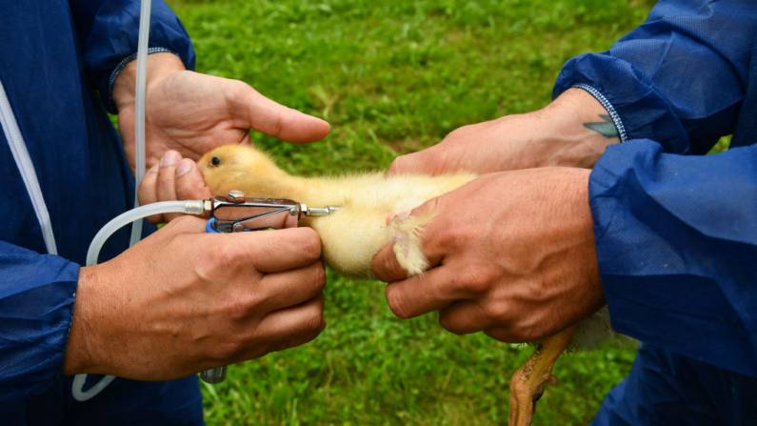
Find the depth of the yellow duckling near 345,194. (in cm)
32.2cm.
